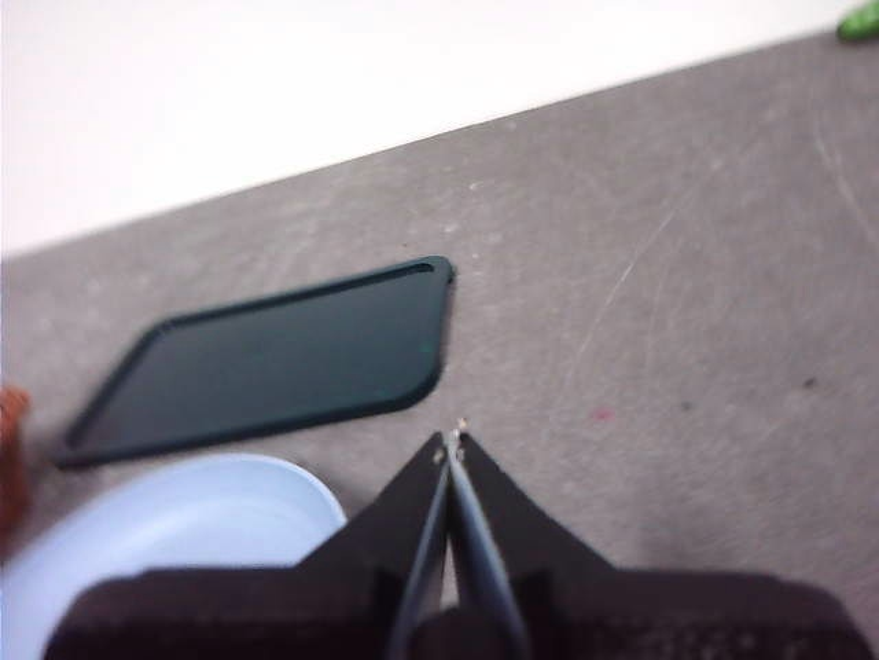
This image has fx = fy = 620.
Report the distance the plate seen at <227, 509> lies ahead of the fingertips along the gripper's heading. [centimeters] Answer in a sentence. Depth-wise, along the approach, the plate seen at <227, 509> lies in front of the fingers by 15.7 centimeters.
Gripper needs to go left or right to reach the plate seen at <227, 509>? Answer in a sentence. In the photo, the plate seen at <227, 509> is found to the left of the gripper.
